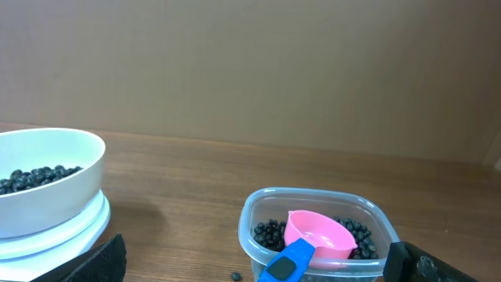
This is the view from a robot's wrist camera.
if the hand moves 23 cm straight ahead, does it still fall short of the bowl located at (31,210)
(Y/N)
N

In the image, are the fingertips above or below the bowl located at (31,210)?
below

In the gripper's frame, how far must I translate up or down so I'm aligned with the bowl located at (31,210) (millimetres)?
85 mm down

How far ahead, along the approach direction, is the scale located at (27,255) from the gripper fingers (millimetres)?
135 mm

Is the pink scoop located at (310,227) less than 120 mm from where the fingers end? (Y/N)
N

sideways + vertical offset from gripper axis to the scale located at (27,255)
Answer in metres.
0.236 m left, then 0.137 m down

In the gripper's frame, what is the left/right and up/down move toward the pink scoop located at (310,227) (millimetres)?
59 mm right, then 145 mm down

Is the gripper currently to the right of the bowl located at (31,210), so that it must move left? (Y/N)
Y

